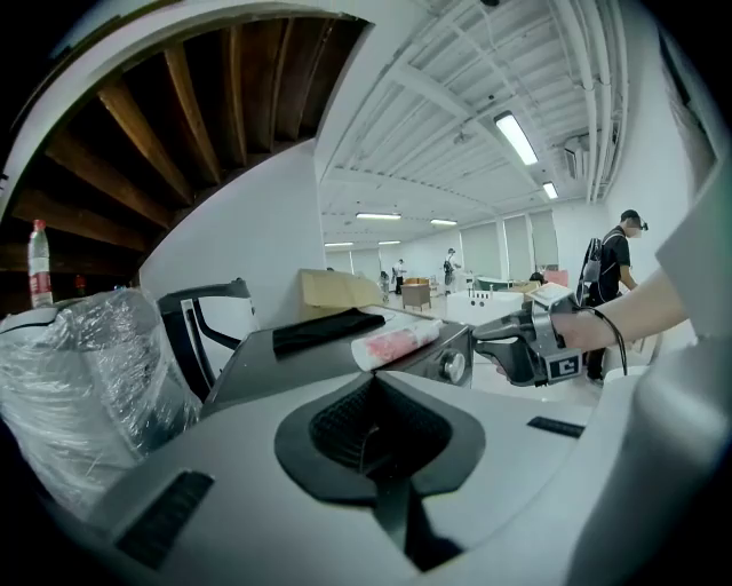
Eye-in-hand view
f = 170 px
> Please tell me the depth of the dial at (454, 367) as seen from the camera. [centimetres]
34.0
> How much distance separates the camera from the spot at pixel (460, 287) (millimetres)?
5541
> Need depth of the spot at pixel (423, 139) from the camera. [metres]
1.698
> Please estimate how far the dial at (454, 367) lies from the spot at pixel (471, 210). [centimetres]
547.5
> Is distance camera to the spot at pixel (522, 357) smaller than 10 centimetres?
nope
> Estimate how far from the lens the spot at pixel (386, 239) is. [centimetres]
551.1
